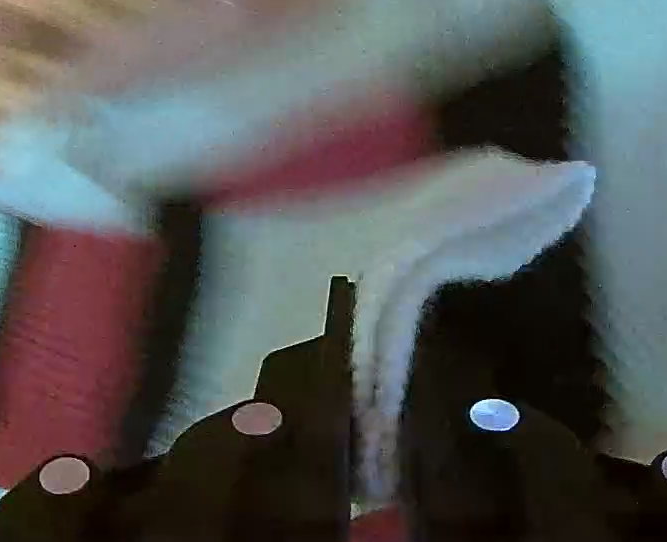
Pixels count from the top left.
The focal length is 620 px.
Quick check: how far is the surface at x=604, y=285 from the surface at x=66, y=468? Approximately 137 mm
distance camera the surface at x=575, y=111 Approximately 179 mm
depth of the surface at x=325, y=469 Approximately 81 mm
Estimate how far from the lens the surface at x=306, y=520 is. Approximately 73 mm
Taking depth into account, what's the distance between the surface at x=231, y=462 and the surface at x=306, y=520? Approximately 13 mm
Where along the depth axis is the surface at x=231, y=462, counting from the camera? Approximately 78 mm
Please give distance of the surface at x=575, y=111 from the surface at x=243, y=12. Approximately 204 mm
